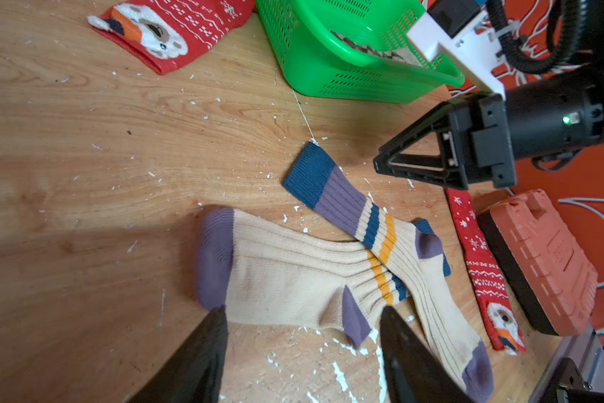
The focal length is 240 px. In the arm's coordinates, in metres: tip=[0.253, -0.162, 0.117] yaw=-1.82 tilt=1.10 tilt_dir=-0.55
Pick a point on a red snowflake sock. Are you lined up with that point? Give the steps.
Red snowflake sock: at (503, 331)
Where the gripper would land if it went straight down: (228, 330)
Gap right in the picture ≈ 0.358 m
Gap up in the picture ≈ 0.002 m
Picture right, in the arm's axes = (cos(yaw), sin(yaw)) = (cos(-1.82), sin(-1.82)) = (-0.247, -0.969)
Picture up, in the arm's axes = (-sin(yaw), cos(yaw)) = (0.969, -0.247)
Move = gap right × picture right + gap up × picture up = 0.358 × (-0.247, -0.969) + 0.002 × (0.969, -0.247) = (-0.086, -0.347) m
New position = tip + move = (0.253, -0.162) + (-0.086, -0.347) = (0.167, -0.509) m
Distance to move = √((-0.086)² + (-0.347)²) = 0.357 m
Lined up (within 0.02 m)? 0.357 ≥ 0.02, so no
